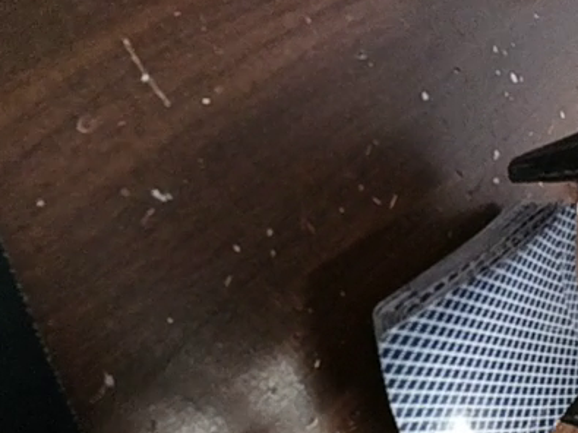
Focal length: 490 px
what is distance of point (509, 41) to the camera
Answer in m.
Close to 0.186 meters.
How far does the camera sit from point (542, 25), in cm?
Around 20.6 centimeters.
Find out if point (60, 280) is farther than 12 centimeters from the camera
Nope.
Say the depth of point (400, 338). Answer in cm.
Close to 10.8 centimeters.
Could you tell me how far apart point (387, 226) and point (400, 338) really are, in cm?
About 3.9 centimeters.
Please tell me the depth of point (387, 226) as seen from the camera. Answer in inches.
5.4 inches from the camera.
